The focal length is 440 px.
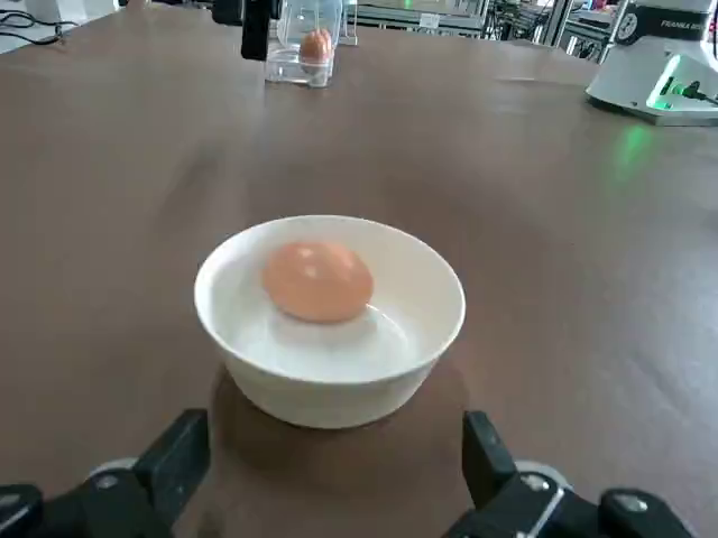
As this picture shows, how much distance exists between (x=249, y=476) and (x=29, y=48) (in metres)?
0.796

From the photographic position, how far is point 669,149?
1.898ft

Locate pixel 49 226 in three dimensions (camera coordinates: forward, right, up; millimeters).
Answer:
(286, -206, 32)

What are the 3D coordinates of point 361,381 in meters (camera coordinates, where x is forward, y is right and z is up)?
(0.148, 0.000, -0.036)

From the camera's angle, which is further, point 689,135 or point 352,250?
point 689,135

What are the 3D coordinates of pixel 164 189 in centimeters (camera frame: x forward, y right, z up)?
(34.4, -15.6, 6.8)

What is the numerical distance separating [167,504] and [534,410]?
6.38 inches

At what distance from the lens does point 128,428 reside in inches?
6.96

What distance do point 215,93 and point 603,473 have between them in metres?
0.582

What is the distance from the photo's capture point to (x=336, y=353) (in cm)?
21.0

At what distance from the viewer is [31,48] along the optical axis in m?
0.660

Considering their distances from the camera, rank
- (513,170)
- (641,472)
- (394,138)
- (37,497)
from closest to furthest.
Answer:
1. (37,497)
2. (641,472)
3. (513,170)
4. (394,138)

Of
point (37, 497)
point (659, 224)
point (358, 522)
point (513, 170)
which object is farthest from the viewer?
point (513, 170)

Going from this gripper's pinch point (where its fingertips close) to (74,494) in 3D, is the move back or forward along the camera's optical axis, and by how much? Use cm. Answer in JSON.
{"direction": "back", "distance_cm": 6.2}

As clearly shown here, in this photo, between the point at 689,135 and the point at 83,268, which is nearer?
the point at 83,268

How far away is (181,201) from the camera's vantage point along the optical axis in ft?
1.088

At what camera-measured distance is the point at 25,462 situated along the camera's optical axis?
0.162 metres

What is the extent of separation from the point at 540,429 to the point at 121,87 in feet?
1.990

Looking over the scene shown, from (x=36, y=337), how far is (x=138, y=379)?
0.061m

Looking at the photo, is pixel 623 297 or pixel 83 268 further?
pixel 623 297

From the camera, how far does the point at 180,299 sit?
242 mm

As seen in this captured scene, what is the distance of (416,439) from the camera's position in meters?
0.186

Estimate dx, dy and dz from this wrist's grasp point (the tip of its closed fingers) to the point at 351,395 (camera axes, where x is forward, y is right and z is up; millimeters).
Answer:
(-2, 5, 8)

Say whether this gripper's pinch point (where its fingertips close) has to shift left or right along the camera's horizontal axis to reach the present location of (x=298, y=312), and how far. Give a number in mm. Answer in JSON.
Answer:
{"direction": "left", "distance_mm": 22}

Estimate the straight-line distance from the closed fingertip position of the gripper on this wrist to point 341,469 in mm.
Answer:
31

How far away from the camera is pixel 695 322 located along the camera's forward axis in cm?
27.5

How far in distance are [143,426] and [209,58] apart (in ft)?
2.361
